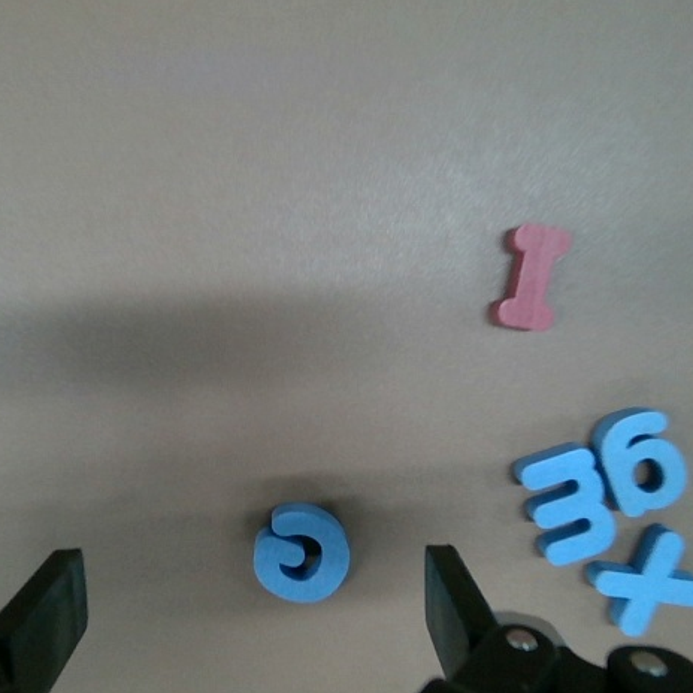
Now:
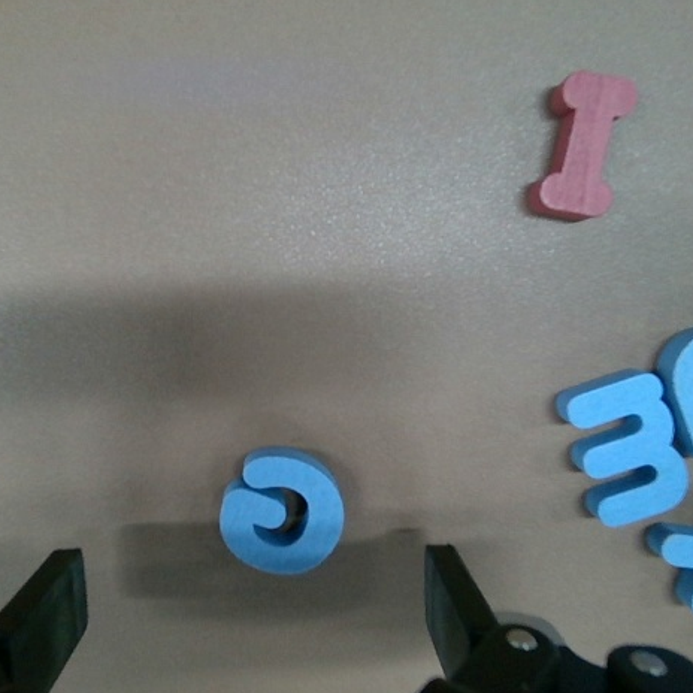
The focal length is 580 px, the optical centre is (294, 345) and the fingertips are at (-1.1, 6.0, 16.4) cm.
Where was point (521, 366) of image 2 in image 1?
[486, 439]
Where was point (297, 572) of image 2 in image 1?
[314, 600]
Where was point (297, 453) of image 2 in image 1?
[313, 508]
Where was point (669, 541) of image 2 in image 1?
[602, 576]
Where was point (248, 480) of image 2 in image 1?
[275, 529]
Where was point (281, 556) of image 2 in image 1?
[301, 588]
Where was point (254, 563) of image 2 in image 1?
[280, 593]
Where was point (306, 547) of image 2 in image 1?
[321, 581]
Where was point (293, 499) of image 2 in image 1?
[310, 544]
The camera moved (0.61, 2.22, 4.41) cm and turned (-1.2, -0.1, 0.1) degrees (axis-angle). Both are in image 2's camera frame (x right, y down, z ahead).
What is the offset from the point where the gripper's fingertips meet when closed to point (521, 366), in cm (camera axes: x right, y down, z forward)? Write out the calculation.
Same point in image 1: (486, 439)
Lens distortion: small
Without the rotation = (486, 439) rotated by (1.2, 0.1, -0.1) degrees = (487, 426)
Parallax in y = 426 - 366 = 60 px
Pixels from centre = 426 - 345 = 81 px
Depth = (focal length * move down - pixels from centre * move ahead) / parallax = (580 * 2.22 - 81 * 4.41) / 60 = (1287.6 - 357.21) / 60 = 930.39 / 60 = 15.5 cm
Right of the camera = (x - centre x) * depth / focal length = (521 - 294) * 15.5 / 580 = 6.1 cm
Down from the camera = (y - centre y) * depth / focal length = (366 - 345) * 15.5 / 580 = 0.6 cm
Offset = (right, down, depth) - fingertips = (6.1, 0.6, 15.5) - (-1.1, 6.0, 16.4) = (7.2, -5.4, -0.9) cm
Would closing now pinch that exact spot? no
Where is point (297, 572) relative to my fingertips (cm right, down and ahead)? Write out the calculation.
Same point in image 1: (314, 600)
Lens distortion: small
Without the rotation = (314, 600) rotated by (1.2, 0.1, -0.1) degrees = (315, 586)
Parallax in x = 315 - 297 = 18 px
Pixels from centre = 315 - 294 = 21 px
Depth = (focal length * move right - pixels from centre * move ahead) / parallax = (580 * 0.61 - 21 * 4.41) / 18 = (353.8 - 92.61) / 18 = 261.19 / 18 = 14.5 cm
Right of the camera = (x - centre x) * depth / focal length = (297 - 294) * 14.5 / 580 = 0.1 cm
Down from the camera = (y - centre y) * depth / focal length = (572 - 345) * 14.5 / 580 = 5.7 cm
Offset = (right, down, depth) - fingertips = (0.1, 5.7, 14.5) - (-1.1, 6.0, 16.4) = (1.2, -0.3, -1.9) cm
Would closing now pinch that exact spot? yes
